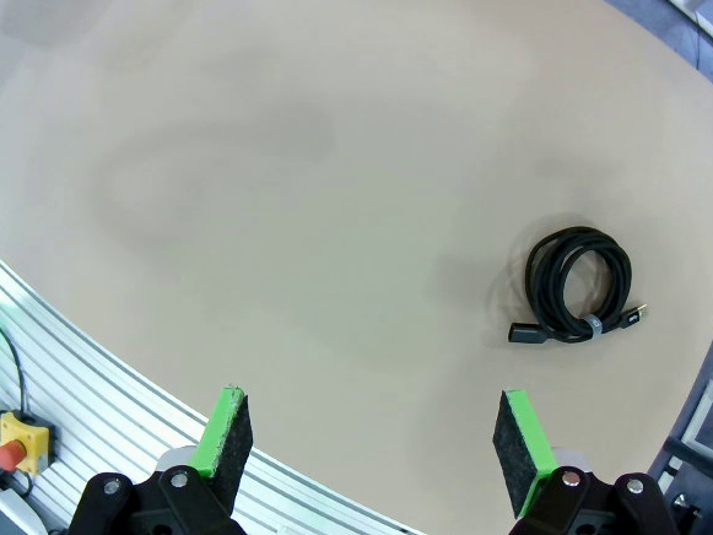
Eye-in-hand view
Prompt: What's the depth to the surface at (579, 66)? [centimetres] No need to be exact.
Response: Maybe 39 centimetres.

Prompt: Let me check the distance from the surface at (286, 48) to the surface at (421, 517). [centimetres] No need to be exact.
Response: Close to 47 centimetres.

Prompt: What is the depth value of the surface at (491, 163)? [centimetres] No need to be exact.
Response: Estimated at 39 centimetres.

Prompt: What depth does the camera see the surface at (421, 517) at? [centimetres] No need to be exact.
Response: 37 centimetres.

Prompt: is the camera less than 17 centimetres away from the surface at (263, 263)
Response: no

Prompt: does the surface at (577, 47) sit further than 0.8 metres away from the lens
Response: no

